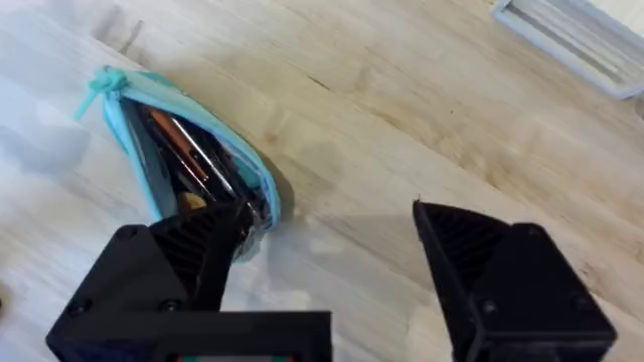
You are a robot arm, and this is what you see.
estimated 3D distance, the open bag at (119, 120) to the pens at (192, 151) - 7.3 cm.
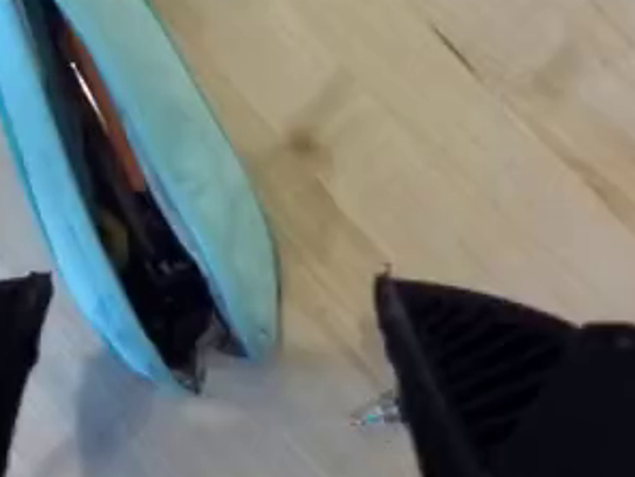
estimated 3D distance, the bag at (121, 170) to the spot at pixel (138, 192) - 1.2 cm.
